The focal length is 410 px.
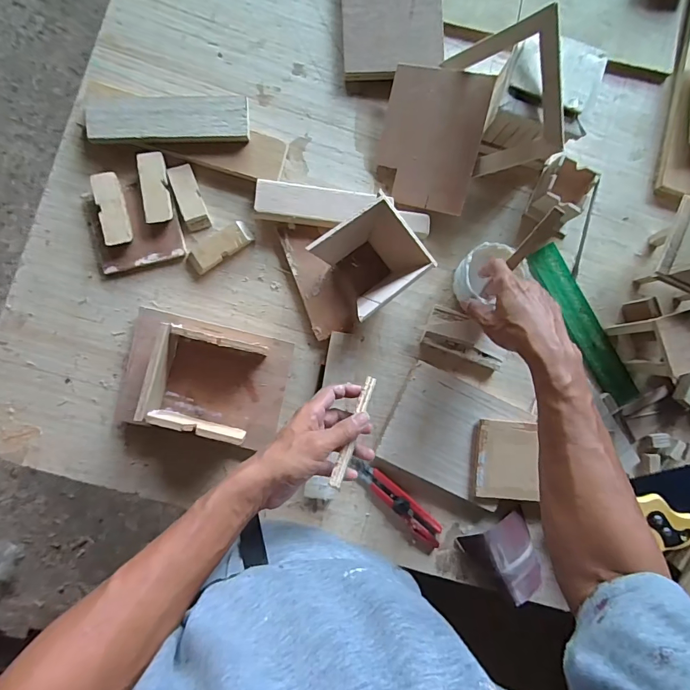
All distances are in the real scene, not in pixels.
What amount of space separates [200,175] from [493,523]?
62.3cm

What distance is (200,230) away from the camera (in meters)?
0.559

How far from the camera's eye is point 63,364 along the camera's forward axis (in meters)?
0.537

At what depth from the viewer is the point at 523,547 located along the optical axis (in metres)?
0.554

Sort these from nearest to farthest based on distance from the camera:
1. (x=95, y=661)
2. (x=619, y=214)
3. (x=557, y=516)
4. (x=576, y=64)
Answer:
1. (x=95, y=661)
2. (x=557, y=516)
3. (x=576, y=64)
4. (x=619, y=214)

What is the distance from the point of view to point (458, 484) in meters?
0.556

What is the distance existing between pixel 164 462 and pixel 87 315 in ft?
0.723

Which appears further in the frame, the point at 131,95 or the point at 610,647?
the point at 131,95

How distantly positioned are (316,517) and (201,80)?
0.622 m

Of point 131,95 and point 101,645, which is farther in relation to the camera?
point 131,95

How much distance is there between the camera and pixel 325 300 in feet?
1.843

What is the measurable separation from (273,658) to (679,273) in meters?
0.599

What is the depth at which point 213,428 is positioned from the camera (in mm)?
504

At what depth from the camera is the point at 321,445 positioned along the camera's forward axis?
386mm

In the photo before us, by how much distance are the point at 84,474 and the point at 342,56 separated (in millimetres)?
669

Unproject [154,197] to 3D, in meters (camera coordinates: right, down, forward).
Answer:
(-0.250, -0.193, 0.538)

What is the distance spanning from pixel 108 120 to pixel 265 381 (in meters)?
0.392

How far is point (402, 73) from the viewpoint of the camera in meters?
0.553

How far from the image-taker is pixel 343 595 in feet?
0.980

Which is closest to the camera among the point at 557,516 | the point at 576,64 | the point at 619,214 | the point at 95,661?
the point at 95,661

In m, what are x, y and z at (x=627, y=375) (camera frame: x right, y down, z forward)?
(0.411, 0.044, 0.597)

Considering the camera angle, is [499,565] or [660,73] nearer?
[499,565]

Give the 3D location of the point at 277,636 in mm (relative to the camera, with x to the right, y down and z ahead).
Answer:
(-44, 191, 269)
